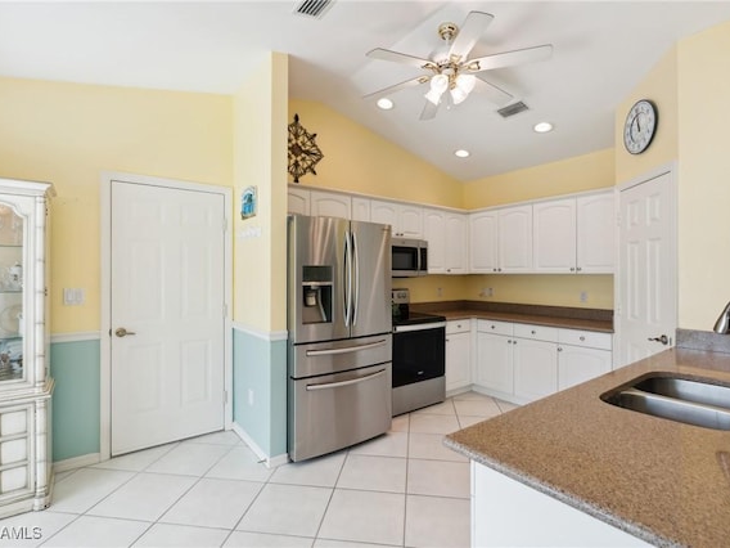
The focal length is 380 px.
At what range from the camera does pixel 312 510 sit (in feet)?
7.27

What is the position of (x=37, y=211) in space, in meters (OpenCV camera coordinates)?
(-1.94, -0.37, 2.24)

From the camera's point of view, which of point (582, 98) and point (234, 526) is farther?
point (582, 98)

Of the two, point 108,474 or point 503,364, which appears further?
point 503,364

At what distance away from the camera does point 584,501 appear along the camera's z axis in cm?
76

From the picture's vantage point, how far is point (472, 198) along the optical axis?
5059mm

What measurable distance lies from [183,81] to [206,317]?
1.88 meters

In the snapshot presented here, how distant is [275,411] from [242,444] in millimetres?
613

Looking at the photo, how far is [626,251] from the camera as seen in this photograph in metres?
3.06

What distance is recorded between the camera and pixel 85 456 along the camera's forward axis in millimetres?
2712

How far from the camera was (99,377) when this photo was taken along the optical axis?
9.10ft

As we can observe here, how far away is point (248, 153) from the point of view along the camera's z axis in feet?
9.97

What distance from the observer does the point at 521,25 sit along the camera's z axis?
2.48 m

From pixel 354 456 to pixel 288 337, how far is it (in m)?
1.03

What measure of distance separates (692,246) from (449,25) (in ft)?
6.68

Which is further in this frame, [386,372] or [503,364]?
[503,364]

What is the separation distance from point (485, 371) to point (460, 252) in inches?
55.8

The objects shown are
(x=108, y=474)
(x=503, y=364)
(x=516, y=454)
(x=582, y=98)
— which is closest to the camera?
(x=516, y=454)

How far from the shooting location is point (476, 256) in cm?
463

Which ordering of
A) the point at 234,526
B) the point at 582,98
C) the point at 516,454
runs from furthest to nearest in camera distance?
1. the point at 582,98
2. the point at 234,526
3. the point at 516,454

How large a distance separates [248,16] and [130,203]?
160 centimetres

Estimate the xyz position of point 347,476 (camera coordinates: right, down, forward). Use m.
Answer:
(-0.12, 1.38, 2.59)

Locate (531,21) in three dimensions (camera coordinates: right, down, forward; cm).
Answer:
(107, -162, 244)
